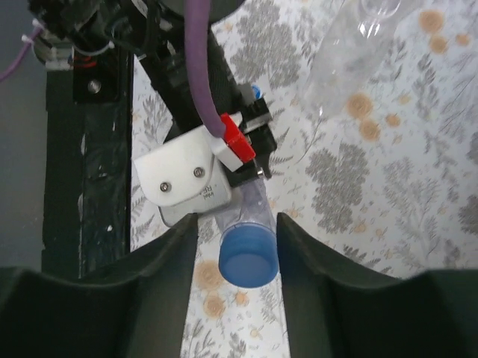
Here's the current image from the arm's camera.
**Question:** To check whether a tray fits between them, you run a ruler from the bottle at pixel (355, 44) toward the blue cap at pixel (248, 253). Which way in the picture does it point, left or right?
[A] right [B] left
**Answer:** B

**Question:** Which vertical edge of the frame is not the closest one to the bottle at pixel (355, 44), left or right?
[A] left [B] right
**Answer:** A

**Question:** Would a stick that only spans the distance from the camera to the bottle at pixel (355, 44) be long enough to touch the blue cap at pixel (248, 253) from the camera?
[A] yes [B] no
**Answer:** A

